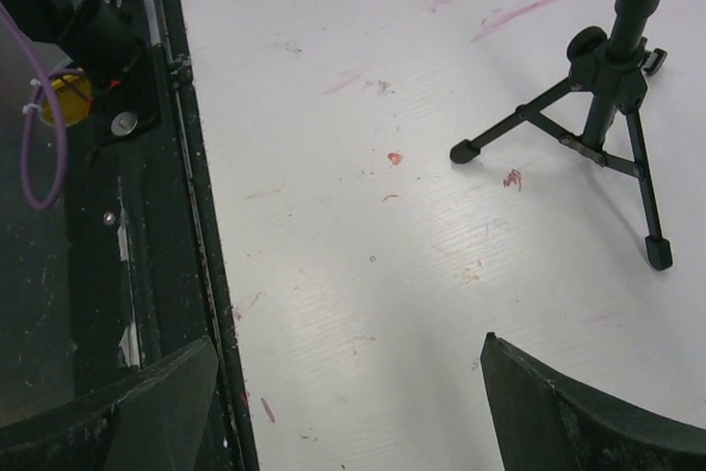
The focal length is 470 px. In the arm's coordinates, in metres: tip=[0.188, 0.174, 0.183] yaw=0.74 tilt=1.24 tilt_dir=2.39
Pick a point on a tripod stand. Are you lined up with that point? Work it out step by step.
Tripod stand: pixel (608, 66)
Where the gripper would land if lowered vertically: (419, 408)
Offset right in the picture: about 0.122 m
Offset up in the picture: about 0.160 m
Picture right, in the arm's axes = (cos(yaw), sin(yaw)) = (cos(0.74), sin(0.74)) = (0.738, 0.674)
Picture up, in the arm's axes = (-sin(yaw), cos(yaw)) = (-0.674, 0.738)
Move = offset right * picture right + offset up * picture up = 0.122 * (0.738, 0.674) + 0.160 * (-0.674, 0.738) = (-0.018, 0.200) m
Goal = tip + move = (0.188, 0.174) + (-0.018, 0.200) = (0.170, 0.374) m
Length of the move = sqrt((-0.018)^2 + 0.200^2) = 0.201 m
Lined up (within 0.02 m)? 0.201 >= 0.02, so no
